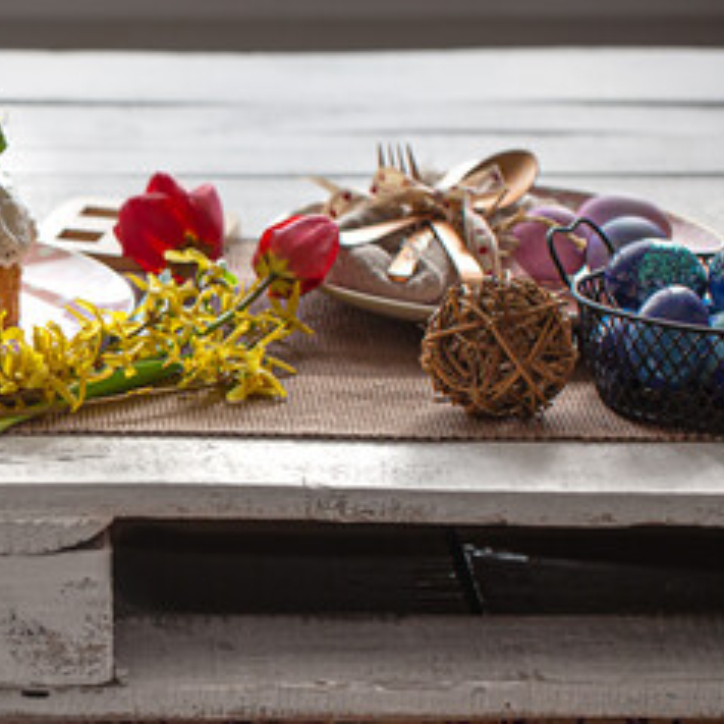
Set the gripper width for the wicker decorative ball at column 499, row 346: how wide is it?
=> 0.087m.
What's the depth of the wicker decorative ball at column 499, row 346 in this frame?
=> 1.772m.
